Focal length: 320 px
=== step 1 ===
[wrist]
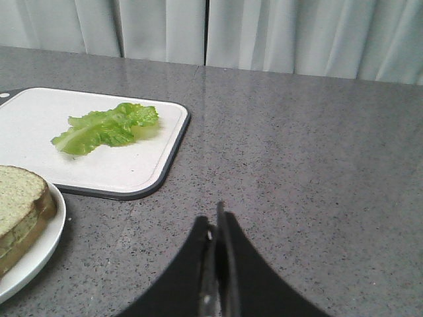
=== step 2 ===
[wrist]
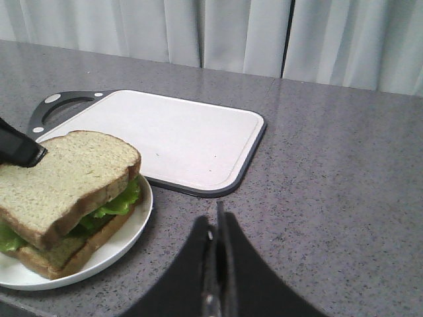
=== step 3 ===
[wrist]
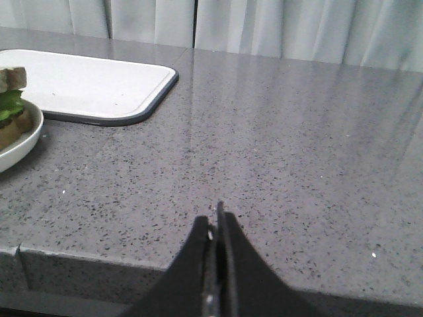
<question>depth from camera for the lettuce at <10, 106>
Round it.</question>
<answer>~29 centimetres</answer>
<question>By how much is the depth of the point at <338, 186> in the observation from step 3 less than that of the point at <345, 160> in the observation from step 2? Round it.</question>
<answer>18 centimetres</answer>
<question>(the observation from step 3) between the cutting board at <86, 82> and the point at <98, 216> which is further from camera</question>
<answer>the cutting board at <86, 82></answer>
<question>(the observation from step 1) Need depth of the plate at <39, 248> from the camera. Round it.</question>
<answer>~32 centimetres</answer>
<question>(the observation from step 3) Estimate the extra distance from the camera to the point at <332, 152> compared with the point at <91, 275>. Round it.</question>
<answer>~15 centimetres</answer>
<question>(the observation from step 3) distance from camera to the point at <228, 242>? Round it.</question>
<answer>~9 centimetres</answer>
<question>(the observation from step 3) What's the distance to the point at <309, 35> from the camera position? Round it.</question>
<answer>~71 centimetres</answer>
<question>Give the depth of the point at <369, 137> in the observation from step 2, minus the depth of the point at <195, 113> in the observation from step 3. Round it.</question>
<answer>12 centimetres</answer>
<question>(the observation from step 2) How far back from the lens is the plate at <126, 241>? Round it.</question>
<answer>~32 centimetres</answer>
